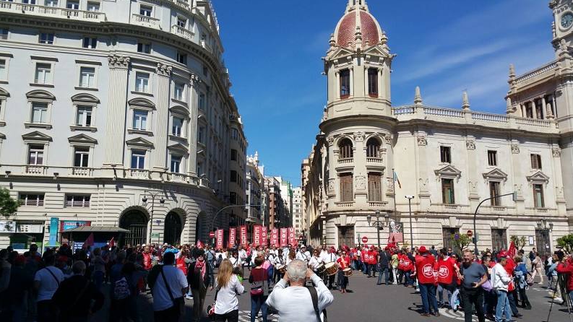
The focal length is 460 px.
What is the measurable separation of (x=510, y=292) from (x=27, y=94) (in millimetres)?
37575

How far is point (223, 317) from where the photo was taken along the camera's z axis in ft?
27.9

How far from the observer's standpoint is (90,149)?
1504 inches

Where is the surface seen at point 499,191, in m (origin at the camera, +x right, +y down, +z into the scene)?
(21.62, 3.11, 46.39)

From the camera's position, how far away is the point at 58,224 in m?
35.7

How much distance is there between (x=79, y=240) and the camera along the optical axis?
30777 mm

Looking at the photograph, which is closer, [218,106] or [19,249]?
[19,249]

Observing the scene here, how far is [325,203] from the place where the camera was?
46.7 metres

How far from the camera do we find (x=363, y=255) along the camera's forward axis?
1255 inches

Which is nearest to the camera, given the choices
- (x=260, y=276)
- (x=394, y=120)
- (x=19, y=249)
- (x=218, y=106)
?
(x=260, y=276)

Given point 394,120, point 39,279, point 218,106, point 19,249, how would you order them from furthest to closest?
point 218,106 > point 394,120 > point 19,249 > point 39,279

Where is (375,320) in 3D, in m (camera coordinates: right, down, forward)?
(2.56, 4.61, 13.19)

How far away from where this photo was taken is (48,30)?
38.6m

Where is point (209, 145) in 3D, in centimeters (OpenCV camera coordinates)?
(-824, -167, 4923)

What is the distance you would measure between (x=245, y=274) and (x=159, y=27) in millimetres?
23788

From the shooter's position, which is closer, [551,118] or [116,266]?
[116,266]

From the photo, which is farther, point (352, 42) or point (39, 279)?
point (352, 42)

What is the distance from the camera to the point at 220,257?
25.0 m

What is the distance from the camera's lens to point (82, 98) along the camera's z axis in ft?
126

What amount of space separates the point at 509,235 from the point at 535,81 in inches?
787

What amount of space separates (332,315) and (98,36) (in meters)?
34.6

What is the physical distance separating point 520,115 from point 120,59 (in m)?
47.1

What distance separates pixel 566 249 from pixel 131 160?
1460 inches
